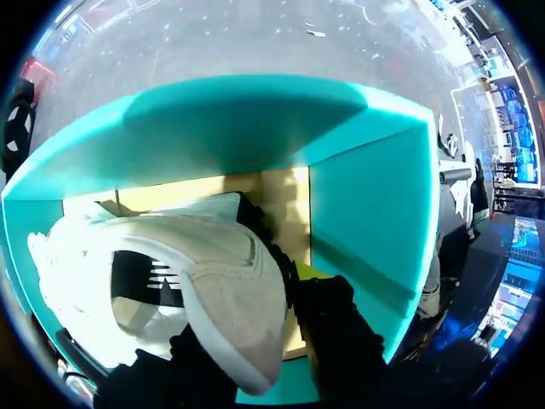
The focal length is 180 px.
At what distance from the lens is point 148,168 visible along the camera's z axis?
0.085 meters

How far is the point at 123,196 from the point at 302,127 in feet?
0.631

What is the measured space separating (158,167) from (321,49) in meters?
0.240

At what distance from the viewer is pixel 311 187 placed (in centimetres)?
17.2

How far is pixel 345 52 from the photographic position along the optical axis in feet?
0.610

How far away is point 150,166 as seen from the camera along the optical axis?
82 mm

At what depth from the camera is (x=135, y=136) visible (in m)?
0.043

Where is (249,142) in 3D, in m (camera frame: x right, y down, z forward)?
(-0.012, -0.023, 0.074)

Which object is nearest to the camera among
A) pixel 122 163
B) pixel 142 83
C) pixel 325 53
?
pixel 122 163

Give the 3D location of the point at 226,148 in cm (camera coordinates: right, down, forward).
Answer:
(-2.3, -2.1, 7.8)

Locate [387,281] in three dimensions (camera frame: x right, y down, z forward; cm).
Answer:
(5.7, 4.4, 7.2)

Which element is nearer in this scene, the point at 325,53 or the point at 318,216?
the point at 318,216

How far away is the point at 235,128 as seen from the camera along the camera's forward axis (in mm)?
55

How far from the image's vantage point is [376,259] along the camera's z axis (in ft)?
0.270

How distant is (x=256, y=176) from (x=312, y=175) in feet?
0.171

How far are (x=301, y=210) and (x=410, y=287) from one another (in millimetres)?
129

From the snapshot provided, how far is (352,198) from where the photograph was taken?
106 millimetres

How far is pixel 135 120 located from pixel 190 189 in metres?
0.131

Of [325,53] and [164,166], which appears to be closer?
[164,166]

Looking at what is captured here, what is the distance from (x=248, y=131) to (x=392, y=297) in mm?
101

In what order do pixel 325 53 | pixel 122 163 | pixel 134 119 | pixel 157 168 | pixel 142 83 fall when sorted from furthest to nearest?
pixel 325 53, pixel 142 83, pixel 157 168, pixel 122 163, pixel 134 119

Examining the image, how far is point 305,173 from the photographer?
0.175m

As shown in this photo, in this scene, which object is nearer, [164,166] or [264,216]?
[164,166]
